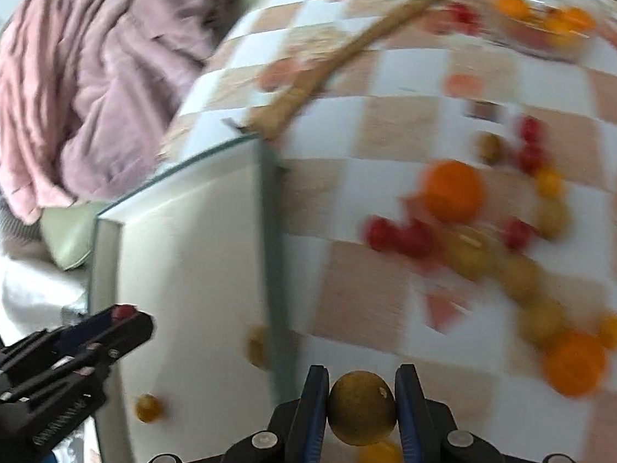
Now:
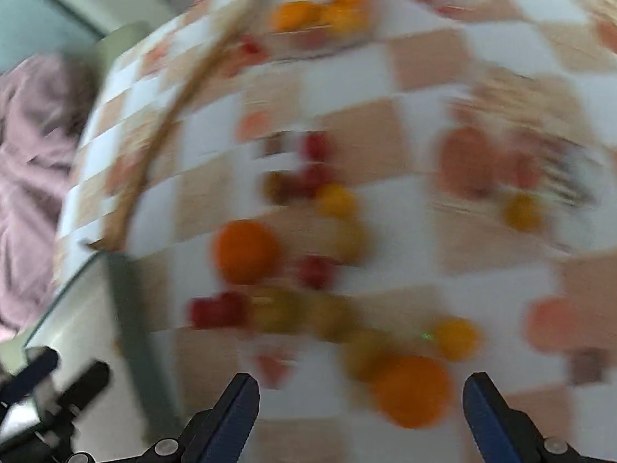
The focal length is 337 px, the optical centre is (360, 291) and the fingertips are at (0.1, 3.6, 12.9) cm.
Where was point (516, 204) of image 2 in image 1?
out of view
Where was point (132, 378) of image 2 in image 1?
[263, 271]
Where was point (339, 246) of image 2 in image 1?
[541, 222]
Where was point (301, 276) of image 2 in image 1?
[501, 234]
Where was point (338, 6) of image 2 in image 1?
[555, 20]
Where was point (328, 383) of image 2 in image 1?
[494, 339]
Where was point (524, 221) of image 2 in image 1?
out of view
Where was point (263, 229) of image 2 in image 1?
[475, 178]
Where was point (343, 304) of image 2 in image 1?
[534, 272]
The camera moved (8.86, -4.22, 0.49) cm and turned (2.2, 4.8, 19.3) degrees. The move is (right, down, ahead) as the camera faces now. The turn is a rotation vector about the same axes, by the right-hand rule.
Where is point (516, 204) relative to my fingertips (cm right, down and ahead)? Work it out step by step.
Same point in image 1: out of view, so can't triangulate
Estimated depth ≈ 15.8 cm
Right of the camera ≈ 8.2 cm
Down from the camera ≈ -4.5 cm
Offset = (right, down, depth) - fingertips = (8.2, -4.5, 15.8) - (0.1, 3.6, 12.9) = (8.1, -8.1, 2.9) cm
If I closed now, would that point be between the fingertips? no
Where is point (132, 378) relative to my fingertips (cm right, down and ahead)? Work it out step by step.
Same point in image 1: (263, 271)
Lens distortion: too large to triangulate
Estimated depth ≈ 19.5 cm
Right of the camera ≈ -16.3 cm
Down from the camera ≈ 6.2 cm
Offset = (right, down, depth) - fingertips = (-16.3, 6.2, 19.5) - (0.1, 3.6, 12.9) = (-16.4, 2.6, 6.6) cm
If I closed now, would that point be between the fingertips? no
